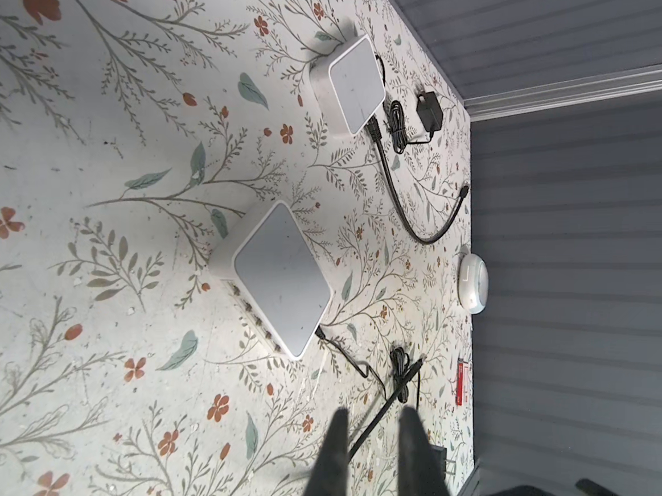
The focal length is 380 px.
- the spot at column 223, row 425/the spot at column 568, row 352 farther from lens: spot at column 568, row 352
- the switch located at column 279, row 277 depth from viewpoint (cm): 29.1
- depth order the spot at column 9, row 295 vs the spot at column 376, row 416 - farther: spot at column 376, row 416
